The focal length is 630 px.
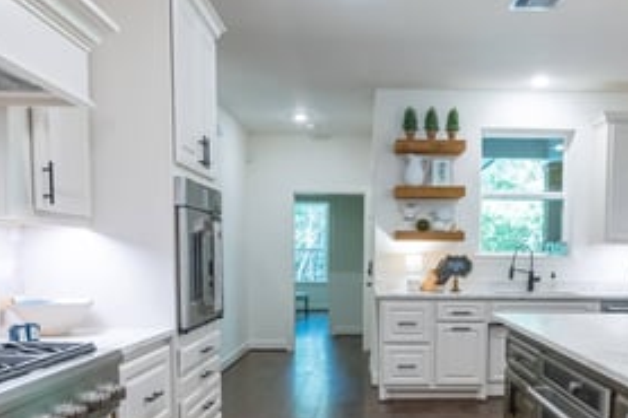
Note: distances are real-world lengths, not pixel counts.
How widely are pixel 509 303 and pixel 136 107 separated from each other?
11.3 ft

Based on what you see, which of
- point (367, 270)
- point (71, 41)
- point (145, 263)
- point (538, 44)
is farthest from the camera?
point (367, 270)

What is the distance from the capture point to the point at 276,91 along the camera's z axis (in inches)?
244

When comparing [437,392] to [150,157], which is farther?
[437,392]

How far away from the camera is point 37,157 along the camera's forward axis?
2.43 meters

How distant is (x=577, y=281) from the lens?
5.57 meters

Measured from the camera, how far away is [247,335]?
7882 millimetres

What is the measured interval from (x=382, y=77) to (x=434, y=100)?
21.7 inches

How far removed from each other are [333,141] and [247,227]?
153cm

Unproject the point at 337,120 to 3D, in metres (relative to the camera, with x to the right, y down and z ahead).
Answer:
(0.31, -0.93, 7.40)

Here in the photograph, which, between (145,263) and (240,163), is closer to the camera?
(145,263)

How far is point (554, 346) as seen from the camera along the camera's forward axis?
225 cm

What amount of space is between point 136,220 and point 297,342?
5995mm

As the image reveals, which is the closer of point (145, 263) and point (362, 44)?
point (145, 263)

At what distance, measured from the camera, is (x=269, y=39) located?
4.78 metres

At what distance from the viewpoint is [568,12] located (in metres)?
4.02

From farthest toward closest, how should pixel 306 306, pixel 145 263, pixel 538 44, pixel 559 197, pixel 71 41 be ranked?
pixel 306 306 > pixel 559 197 > pixel 538 44 > pixel 145 263 > pixel 71 41

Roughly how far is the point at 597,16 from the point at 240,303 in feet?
16.5

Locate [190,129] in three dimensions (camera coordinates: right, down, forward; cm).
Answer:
(-55, -34, 315)

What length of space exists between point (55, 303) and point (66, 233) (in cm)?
43

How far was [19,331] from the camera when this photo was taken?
2.21m

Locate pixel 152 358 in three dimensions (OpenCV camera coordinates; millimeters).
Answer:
(-641, 615, 2578)

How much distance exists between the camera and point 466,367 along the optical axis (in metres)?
5.09
